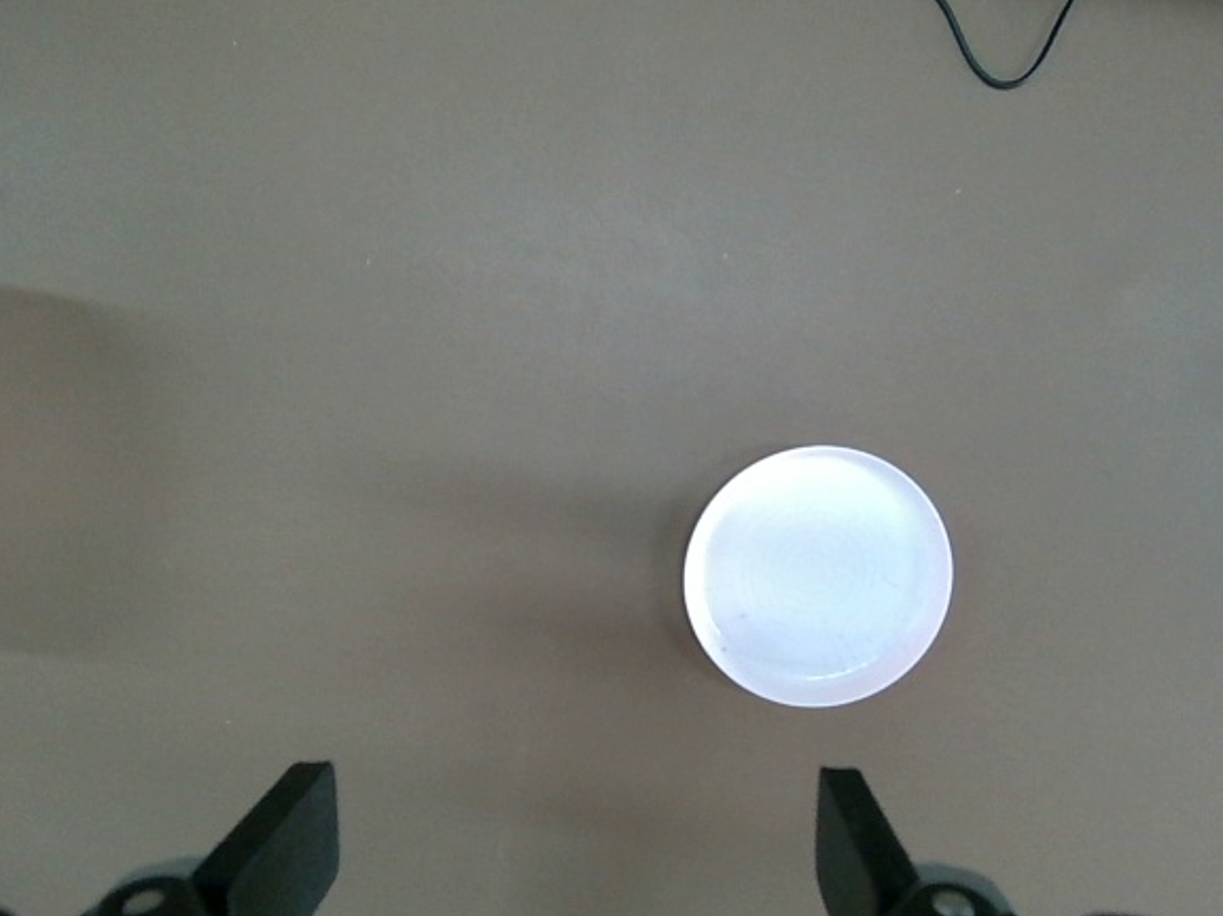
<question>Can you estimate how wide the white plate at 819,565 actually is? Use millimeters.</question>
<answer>Roughly 183 millimeters.</answer>
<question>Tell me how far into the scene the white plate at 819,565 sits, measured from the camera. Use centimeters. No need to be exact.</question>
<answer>It's about 58 centimeters away.</answer>
